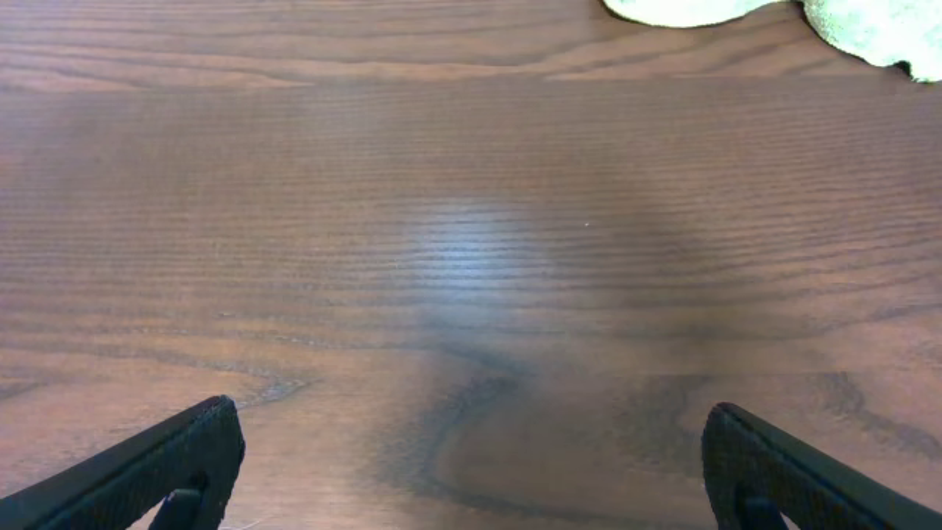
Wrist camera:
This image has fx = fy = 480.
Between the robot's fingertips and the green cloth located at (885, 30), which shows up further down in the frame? the robot's fingertips
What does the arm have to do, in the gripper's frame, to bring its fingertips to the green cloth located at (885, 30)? 24.0 cm to the right; 8.0 cm up; 23.5 cm forward
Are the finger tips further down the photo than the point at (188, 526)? no
